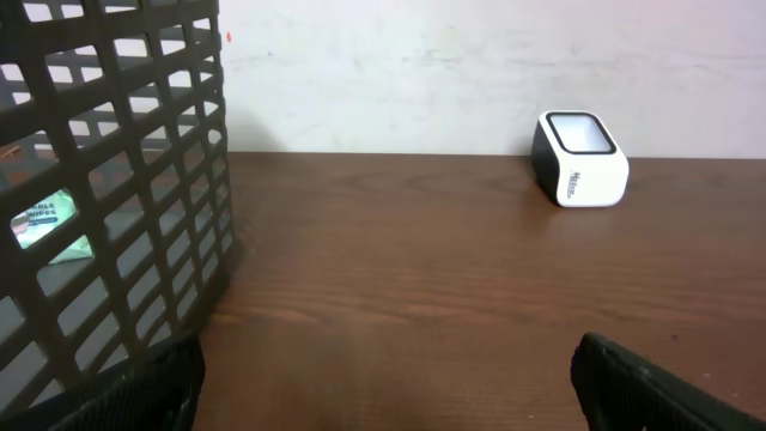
1. To keep a tool well away from the white barcode scanner, on which side of the pale-green plastic packet at <54, 210> should it wait, right or left in the image?
left
2. On a mirror-reversed display of this view, which side of the pale-green plastic packet at <54, 210> would the white barcode scanner show up on, right or left?
left
